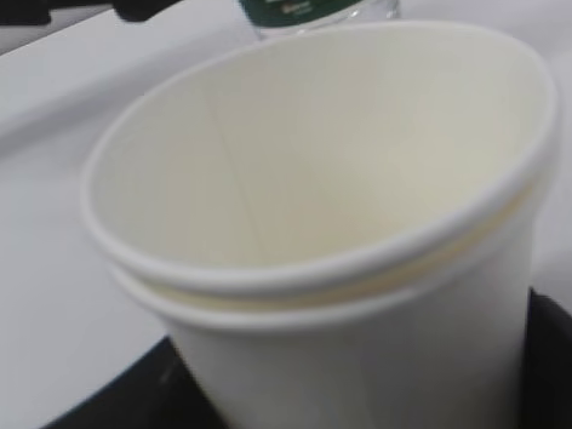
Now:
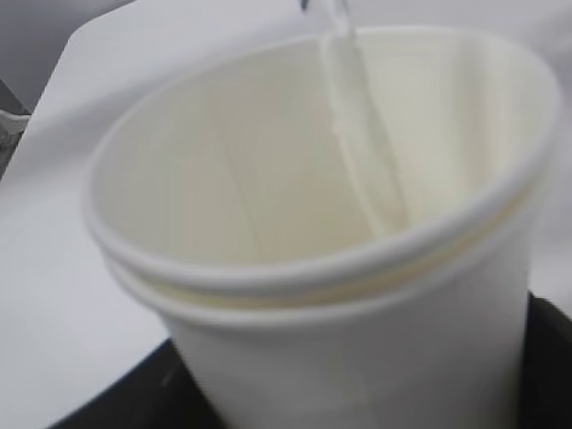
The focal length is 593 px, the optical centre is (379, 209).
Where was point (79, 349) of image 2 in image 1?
out of view
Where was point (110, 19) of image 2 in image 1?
out of view
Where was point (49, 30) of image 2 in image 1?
out of view
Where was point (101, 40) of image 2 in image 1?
out of view
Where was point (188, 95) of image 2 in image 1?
moved
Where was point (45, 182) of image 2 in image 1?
out of view
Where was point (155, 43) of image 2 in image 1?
out of view
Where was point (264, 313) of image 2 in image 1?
moved
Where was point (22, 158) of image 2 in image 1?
out of view
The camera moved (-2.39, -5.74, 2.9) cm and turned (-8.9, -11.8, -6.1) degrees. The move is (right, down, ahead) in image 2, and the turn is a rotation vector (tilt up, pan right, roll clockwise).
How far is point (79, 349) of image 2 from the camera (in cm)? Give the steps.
Same point in image 1: out of view, so can't triangulate
Depth by eye ~ 26.7 cm
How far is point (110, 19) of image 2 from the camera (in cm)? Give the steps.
Same point in image 1: out of view, so can't triangulate
Depth by eye ~ 62.1 cm
